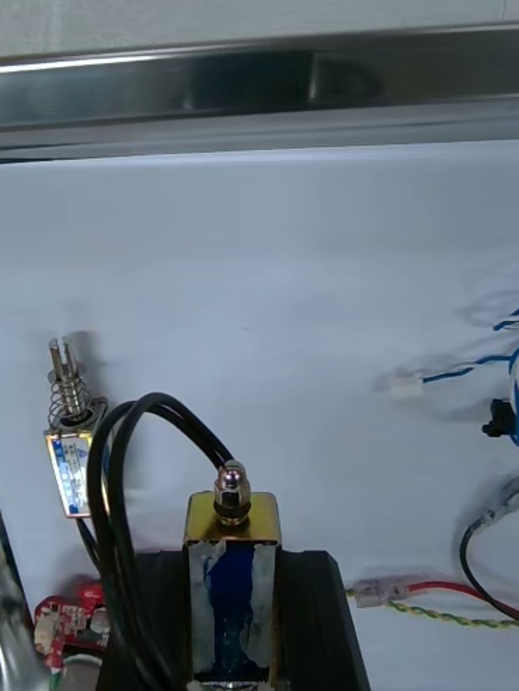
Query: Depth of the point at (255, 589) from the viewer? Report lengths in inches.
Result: ~3.9 in
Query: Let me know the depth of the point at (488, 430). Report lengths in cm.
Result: ~15.7 cm
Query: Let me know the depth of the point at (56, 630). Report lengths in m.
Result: ~0.180 m
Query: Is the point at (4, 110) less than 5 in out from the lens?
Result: yes
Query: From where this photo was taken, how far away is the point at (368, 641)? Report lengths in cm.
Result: ~20.6 cm
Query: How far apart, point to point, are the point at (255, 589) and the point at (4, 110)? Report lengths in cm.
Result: ~9.5 cm
